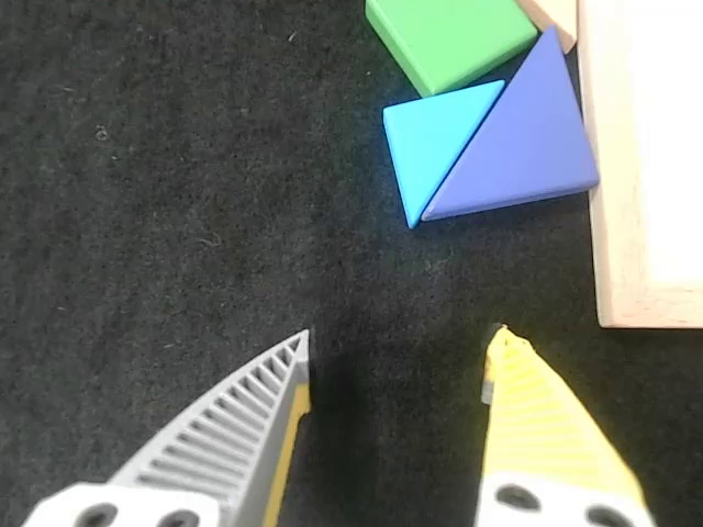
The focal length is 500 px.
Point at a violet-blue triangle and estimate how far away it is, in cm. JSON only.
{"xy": [526, 144], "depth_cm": 13.2}
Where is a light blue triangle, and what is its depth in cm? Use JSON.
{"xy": [436, 136], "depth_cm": 13.3}
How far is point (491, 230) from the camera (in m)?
0.140
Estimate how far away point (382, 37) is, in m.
0.146
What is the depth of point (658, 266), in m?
0.132
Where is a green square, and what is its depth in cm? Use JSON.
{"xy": [450, 37], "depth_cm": 13.8}
